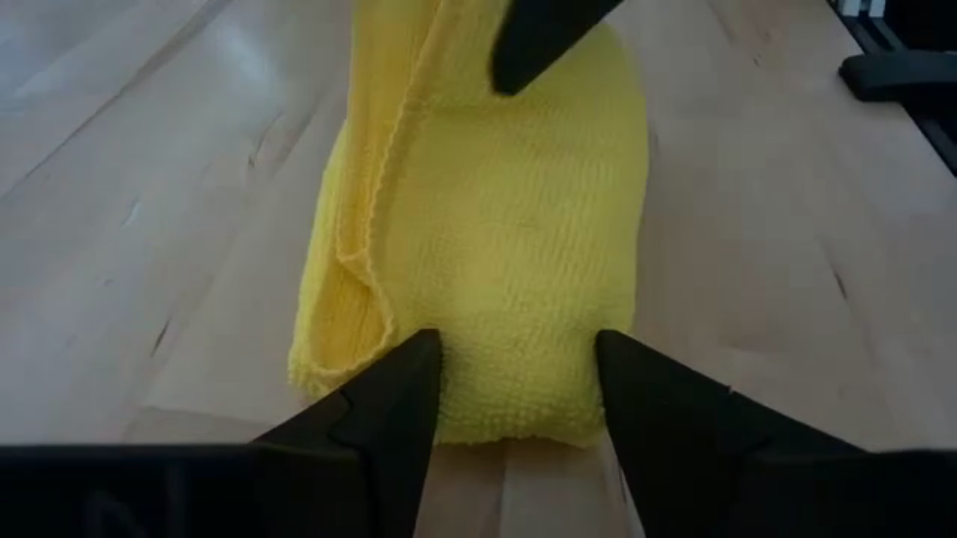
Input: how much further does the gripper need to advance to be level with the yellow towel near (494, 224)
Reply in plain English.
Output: The fingertips would draw level with the yellow towel near (494, 224) after a forward move of 1.2 centimetres.
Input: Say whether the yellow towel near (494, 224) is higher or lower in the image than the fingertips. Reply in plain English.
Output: The yellow towel near (494, 224) is higher in the image.
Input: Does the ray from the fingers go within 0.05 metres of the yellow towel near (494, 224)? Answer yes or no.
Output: yes
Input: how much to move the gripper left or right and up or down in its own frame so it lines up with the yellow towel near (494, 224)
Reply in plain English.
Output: In the gripper's frame, pointing the fingers straight at the yellow towel near (494, 224) calls for a shift of 0.7 centimetres to the left and 2.8 centimetres up.
